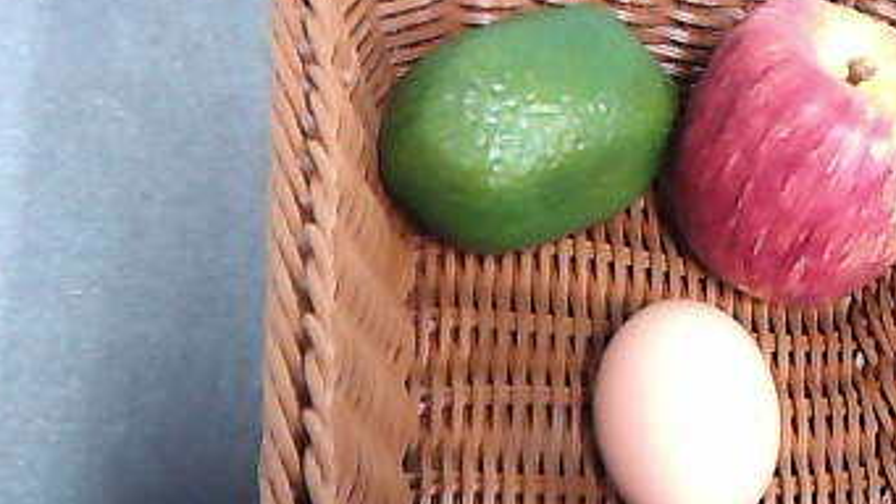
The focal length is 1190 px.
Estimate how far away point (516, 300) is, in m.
0.315
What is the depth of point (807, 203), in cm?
28.7
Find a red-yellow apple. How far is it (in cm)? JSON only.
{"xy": [823, 127], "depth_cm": 28.0}
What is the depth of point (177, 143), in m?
0.322
